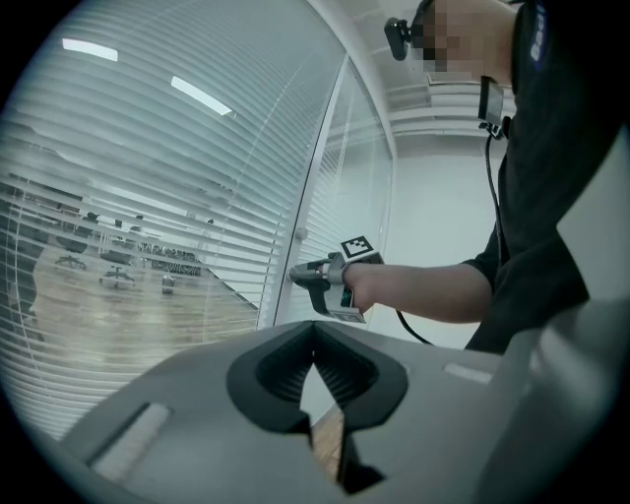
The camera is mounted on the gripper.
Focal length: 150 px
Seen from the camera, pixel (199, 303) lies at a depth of 23 centimeters.
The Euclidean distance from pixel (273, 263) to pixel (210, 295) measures 15 centimeters.
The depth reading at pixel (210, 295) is 24 centimeters.
